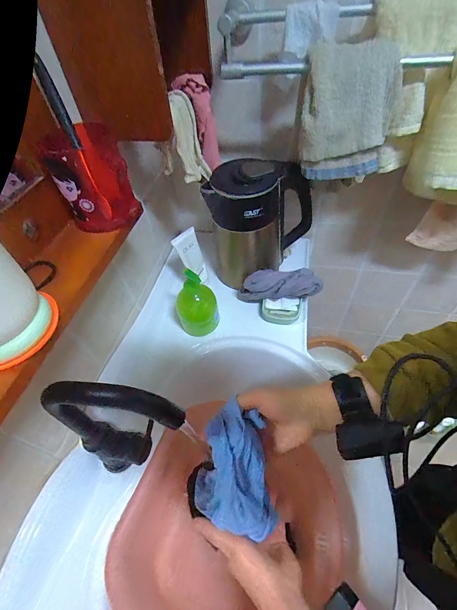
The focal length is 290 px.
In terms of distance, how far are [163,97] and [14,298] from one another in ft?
1.002

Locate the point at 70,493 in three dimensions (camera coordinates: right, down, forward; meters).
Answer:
(-0.239, 0.284, 0.434)

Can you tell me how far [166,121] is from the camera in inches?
15.41

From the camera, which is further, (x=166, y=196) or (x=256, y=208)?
(x=166, y=196)

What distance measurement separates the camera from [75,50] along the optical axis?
0.332 metres

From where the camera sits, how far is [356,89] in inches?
16.00

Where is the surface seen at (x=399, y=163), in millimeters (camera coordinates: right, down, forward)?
(300, -248, 504)

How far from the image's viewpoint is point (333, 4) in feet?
1.319

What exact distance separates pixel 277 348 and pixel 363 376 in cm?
25.0

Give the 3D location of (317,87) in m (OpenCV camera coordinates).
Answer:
(0.128, -0.311, 0.412)

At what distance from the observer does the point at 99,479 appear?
44.8cm

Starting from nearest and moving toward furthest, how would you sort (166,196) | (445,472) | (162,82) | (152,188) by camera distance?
1. (162,82)
2. (445,472)
3. (152,188)
4. (166,196)

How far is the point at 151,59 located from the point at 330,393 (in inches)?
17.86

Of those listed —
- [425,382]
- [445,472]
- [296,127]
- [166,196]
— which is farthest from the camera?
[166,196]

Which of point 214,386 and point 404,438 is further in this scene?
point 214,386

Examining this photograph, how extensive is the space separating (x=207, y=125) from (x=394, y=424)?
0.536m

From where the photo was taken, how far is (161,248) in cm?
68.2

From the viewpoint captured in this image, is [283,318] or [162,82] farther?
[283,318]

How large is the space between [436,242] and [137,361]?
0.685 meters

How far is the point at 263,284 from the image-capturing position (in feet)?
1.961

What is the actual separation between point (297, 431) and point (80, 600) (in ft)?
1.162

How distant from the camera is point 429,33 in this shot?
1.211ft

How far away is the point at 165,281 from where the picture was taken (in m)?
0.707
